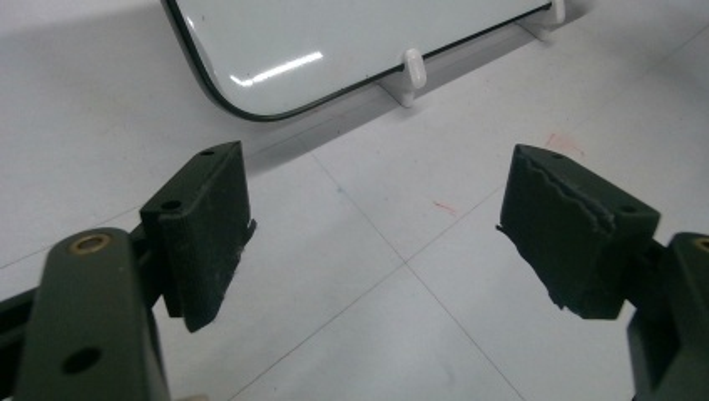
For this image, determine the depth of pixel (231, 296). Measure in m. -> 0.153
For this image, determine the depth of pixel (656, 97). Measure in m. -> 0.304
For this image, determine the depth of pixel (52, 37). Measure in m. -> 0.208
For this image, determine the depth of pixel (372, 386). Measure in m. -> 0.144
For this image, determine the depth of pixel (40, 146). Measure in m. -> 0.172
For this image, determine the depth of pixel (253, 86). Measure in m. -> 0.163
